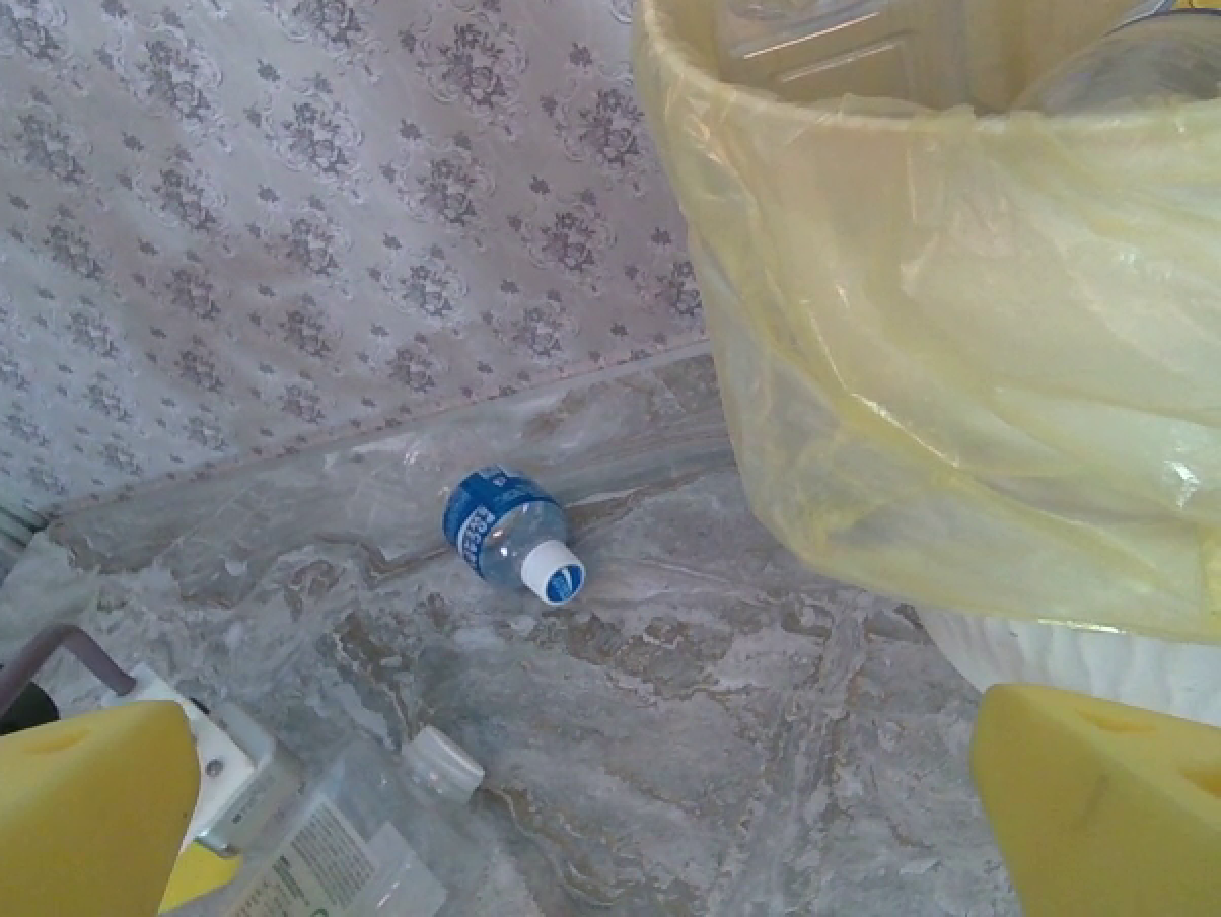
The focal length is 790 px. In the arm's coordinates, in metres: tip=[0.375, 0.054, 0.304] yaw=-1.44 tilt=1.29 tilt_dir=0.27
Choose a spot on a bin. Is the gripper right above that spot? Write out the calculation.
Bin: pixel (962, 303)
Spot straight below the gripper: below the image
Error right in the image ≈ 0.066 m
Error up in the image ≈ 0.070 m
Image right, in the arm's axes = (cos(yaw), sin(yaw)) = (cos(-1.44), sin(-1.44)) = (0.130, -0.991)
Image up, in the arm's axes = (-sin(yaw), cos(yaw)) = (0.991, 0.130)
Move = error right · image right + error up · image up = 0.066 · (0.130, -0.991) + 0.070 · (0.991, 0.130) = (0.078, -0.056) m
Target = tip + move = (0.375, 0.054) + (0.078, -0.056) = (0.453, -0.002) m
Length of the move = √(0.078² + (-0.056)²) = 0.096 m
Lined up (within 0.02 m)? 0.096 ≥ 0.02, so no
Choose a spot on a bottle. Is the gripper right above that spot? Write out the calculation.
Bottle: pixel (501, 522)
Spot straight below the gripper: below the image
Error right in the image ≈ -0.149 m
Error up in the image ≈ 0.251 m
Image right, in the arm's axes = (cos(yaw), sin(yaw)) = (cos(-1.44), sin(-1.44)) = (0.130, -0.991)
Image up, in the arm's axes = (-sin(yaw), cos(yaw)) = (0.991, 0.130)
Move = error right · image right + error up · image up = -0.149 · (0.130, -0.991) + 0.251 · (0.991, 0.130) = (0.229, 0.180) m
Target = tip + move = (0.375, 0.054) + (0.229, 0.180) = (0.604, 0.234) m
Length of the move = √(0.229² + 0.180²) = 0.291 m
Lined up (within 0.02 m)? 0.291 ≥ 0.02, so no
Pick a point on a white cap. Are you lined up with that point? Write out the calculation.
White cap: pixel (552, 571)
Spot straight below the gripper: below the image
Error right in the image ≈ -0.123 m
Error up in the image ≈ 0.219 m
Image right, in the arm's axes = (cos(yaw), sin(yaw)) = (cos(-1.44), sin(-1.44)) = (0.130, -0.991)
Image up, in the arm's axes = (-sin(yaw), cos(yaw)) = (0.991, 0.130)
Move = error right · image right + error up · image up = -0.123 · (0.130, -0.991) + 0.219 · (0.991, 0.130) = (0.201, 0.150) m
Target = tip + move = (0.375, 0.054) + (0.201, 0.150) = (0.576, 0.204) m
Length of the move = √(0.201² + 0.150²) = 0.251 m
Lined up (within 0.02 m)? 0.251 ≥ 0.02, so no
